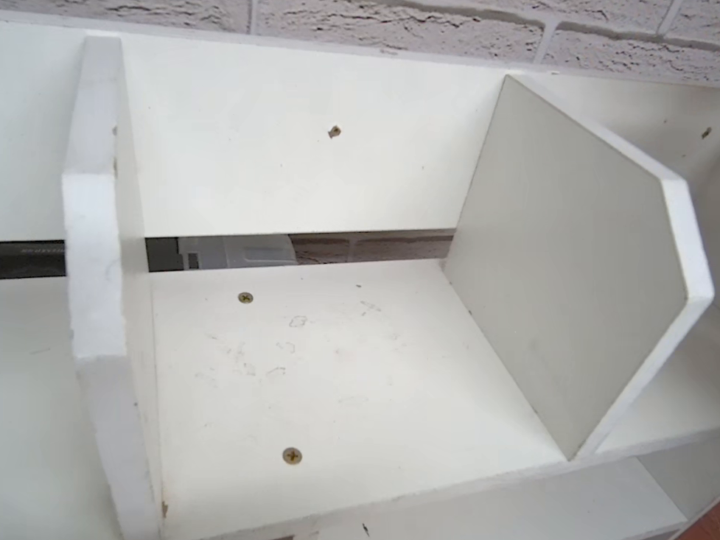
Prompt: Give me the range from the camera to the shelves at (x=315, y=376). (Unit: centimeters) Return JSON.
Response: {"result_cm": 22.8}

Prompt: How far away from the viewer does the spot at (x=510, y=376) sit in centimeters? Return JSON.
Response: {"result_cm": 25.6}

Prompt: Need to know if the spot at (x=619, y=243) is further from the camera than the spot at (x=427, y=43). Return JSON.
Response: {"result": false}

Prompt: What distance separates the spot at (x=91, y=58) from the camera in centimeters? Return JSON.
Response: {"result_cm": 16.9}

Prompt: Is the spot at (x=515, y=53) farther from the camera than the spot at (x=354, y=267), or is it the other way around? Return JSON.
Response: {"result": "spot at (x=515, y=53)"}

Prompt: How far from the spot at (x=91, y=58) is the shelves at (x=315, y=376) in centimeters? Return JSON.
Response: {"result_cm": 14.6}

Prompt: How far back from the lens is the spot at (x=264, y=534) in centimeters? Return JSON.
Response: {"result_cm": 17.0}

